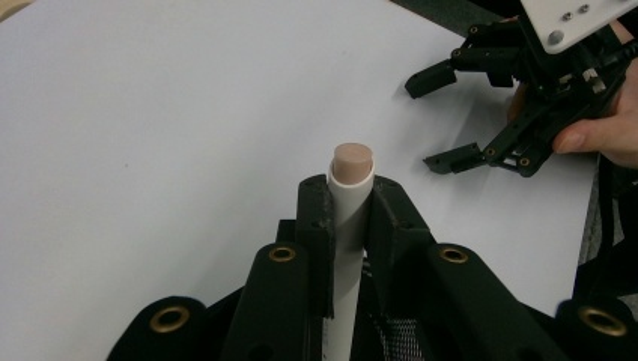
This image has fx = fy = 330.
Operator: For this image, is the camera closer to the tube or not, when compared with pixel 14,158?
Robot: yes
